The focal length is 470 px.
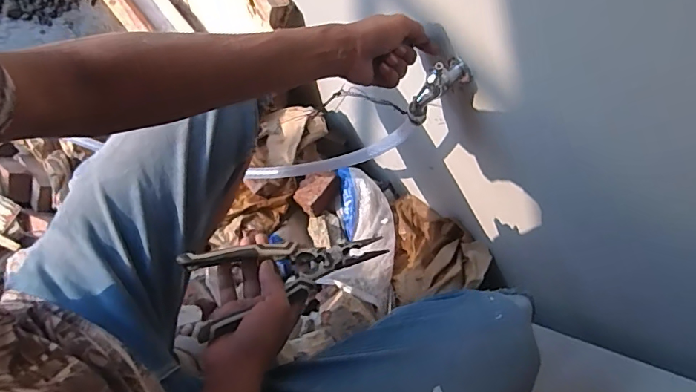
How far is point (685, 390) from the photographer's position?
1.683 ft

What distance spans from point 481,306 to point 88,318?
14.99 inches

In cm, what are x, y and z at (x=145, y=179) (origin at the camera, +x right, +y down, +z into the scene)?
(-22.4, -1.9, 52.0)

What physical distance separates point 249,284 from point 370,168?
605 mm

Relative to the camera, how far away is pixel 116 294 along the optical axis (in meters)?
0.48

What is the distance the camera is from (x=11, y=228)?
2.795ft

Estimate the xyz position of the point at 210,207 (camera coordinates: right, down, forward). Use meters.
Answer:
(-0.162, 0.014, 0.552)

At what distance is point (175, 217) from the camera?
1.713 ft

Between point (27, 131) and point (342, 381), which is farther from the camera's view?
point (342, 381)

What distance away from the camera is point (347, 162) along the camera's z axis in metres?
0.70

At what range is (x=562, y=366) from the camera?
633 mm

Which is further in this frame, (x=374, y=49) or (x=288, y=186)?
(x=288, y=186)

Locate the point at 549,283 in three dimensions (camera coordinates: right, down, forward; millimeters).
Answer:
(307, 134, 715)

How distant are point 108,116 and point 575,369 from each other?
0.62 m

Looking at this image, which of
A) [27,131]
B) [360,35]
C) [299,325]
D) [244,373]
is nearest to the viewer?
[27,131]

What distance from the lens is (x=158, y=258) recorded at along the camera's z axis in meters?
0.51

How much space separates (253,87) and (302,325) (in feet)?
1.72

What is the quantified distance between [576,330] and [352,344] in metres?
0.39

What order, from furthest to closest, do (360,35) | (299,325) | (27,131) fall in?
(299,325)
(360,35)
(27,131)

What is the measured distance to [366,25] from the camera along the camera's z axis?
0.49 m

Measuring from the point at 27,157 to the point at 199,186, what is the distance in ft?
2.27

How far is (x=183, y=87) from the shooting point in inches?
15.85

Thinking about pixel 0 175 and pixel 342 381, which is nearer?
pixel 342 381
